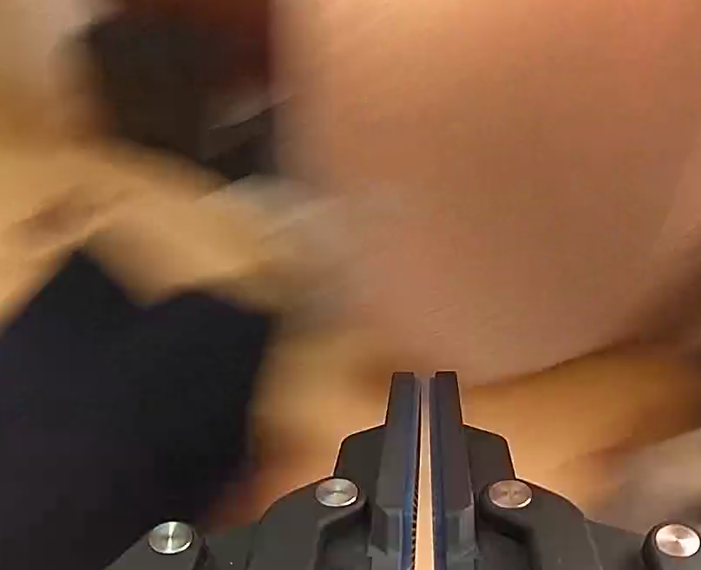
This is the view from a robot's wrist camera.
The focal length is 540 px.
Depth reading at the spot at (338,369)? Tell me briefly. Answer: It's roughly 8.7 inches from the lens.
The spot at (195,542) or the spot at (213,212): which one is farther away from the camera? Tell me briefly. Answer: Looks like the spot at (213,212).
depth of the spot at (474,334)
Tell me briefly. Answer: It's about 7.9 inches away.
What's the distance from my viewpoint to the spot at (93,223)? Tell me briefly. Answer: Somewhere near 10.2 inches.
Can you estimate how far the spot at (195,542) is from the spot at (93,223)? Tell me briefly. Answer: Around 9.1 inches, point to point.
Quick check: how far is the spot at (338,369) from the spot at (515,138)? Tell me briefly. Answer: About 4.6 inches apart.
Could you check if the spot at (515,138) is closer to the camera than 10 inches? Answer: Yes
